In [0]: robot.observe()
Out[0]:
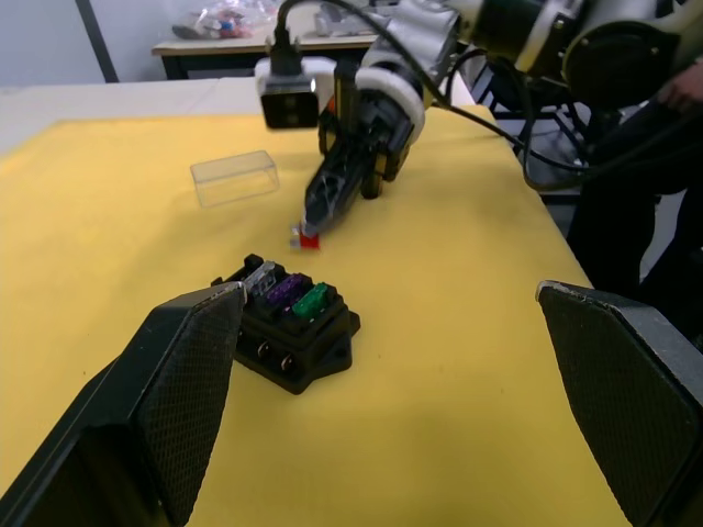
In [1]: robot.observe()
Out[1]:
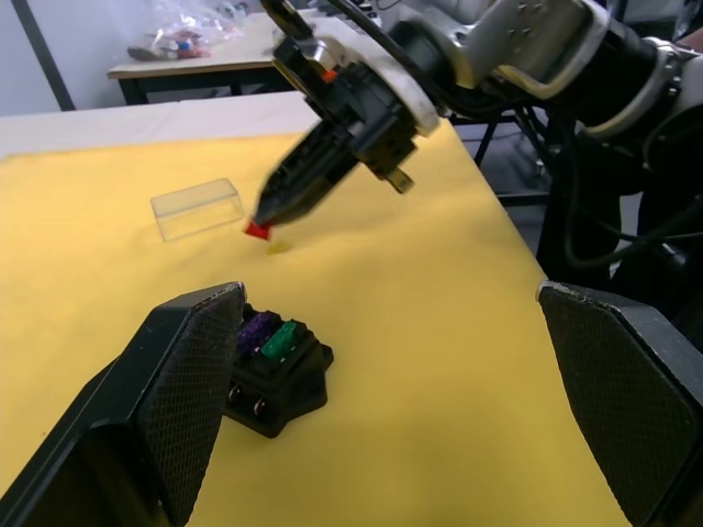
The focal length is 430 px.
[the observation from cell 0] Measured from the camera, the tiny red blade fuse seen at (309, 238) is 10.4 inches away.
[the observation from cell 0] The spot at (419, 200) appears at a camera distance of 12.0 inches.
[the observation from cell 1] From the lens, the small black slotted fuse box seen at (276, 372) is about 6.2 inches away.
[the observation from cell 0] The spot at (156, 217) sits 11.8 inches from the camera.
